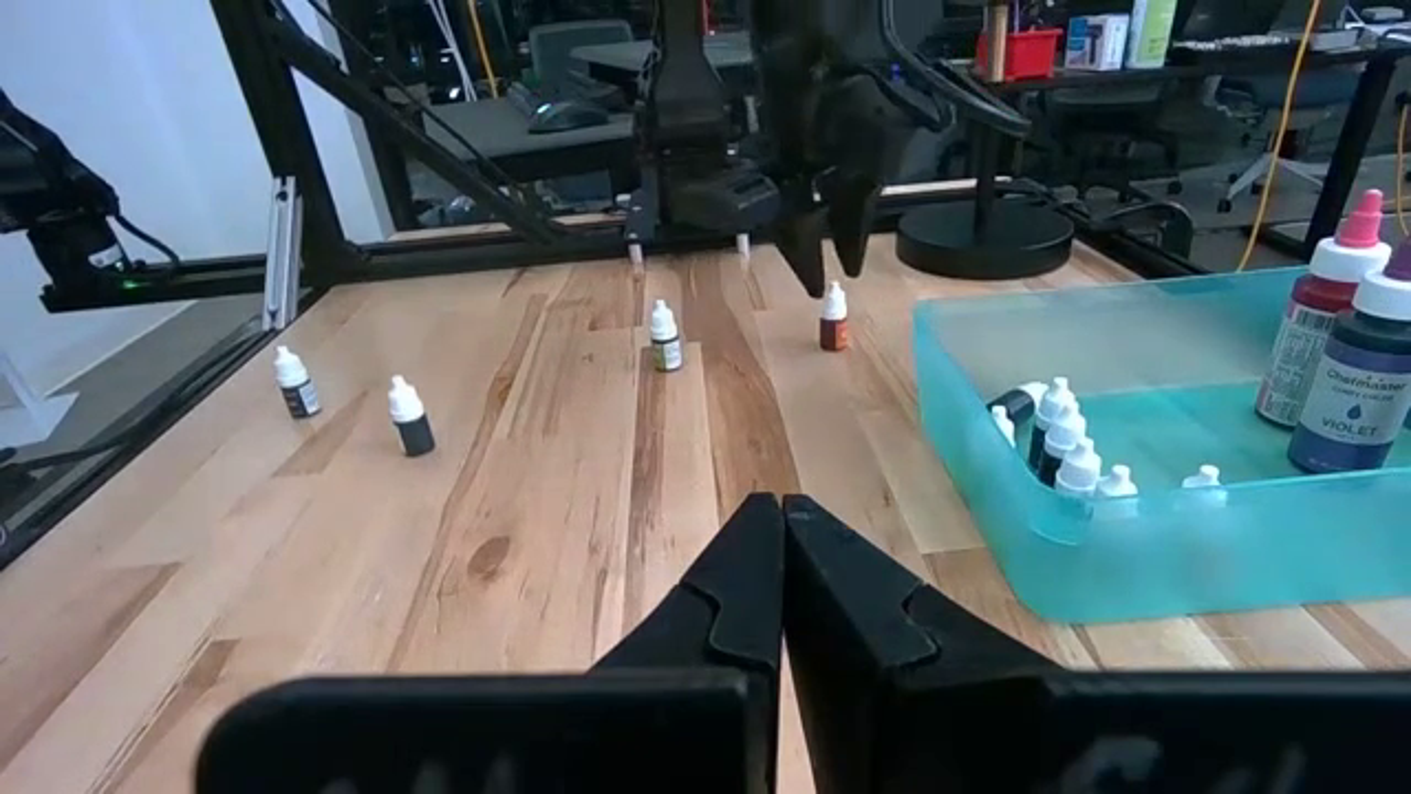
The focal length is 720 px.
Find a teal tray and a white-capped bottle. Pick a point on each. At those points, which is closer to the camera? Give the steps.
Teal tray: pixel (1286, 539), depth ≈ 25.7 cm
White-capped bottle: pixel (292, 373), depth ≈ 46.6 cm
Depths: 25.7 < 46.6
Closer: teal tray
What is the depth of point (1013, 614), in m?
0.282
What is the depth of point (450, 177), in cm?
73.3
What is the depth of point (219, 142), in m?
2.386
